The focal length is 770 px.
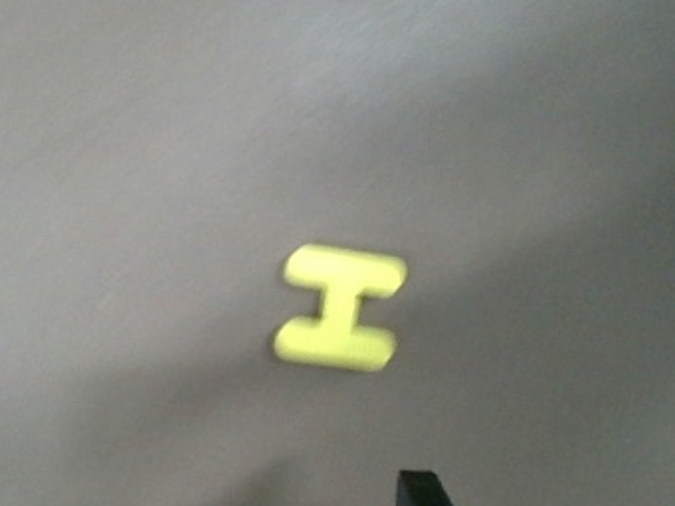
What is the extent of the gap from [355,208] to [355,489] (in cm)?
7.9

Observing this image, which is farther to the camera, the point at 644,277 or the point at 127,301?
the point at 644,277

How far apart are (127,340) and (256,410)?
40mm

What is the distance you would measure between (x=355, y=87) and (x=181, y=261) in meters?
0.07

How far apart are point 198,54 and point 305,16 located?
3.2cm

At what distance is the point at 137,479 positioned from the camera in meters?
0.21

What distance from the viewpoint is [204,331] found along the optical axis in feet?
0.69

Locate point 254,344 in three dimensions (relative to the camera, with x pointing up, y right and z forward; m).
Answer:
(-0.025, -0.023, 0.212)

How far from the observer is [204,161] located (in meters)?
0.21

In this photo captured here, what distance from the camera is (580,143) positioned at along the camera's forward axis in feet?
0.76

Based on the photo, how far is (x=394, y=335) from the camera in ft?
0.72

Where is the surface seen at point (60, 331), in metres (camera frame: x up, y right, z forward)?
(-0.021, -0.075, 0.201)

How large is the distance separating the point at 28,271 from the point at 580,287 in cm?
15.6

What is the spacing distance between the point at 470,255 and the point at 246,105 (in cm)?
7.6

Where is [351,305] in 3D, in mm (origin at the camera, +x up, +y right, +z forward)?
(-14, 3, 212)

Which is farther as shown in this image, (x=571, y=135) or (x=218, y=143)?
(x=571, y=135)

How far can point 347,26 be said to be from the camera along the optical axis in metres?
0.21

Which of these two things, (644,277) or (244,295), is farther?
(644,277)

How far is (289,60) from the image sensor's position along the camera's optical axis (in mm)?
212

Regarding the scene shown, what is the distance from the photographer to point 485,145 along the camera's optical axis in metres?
0.23

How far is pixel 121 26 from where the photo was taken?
202 millimetres
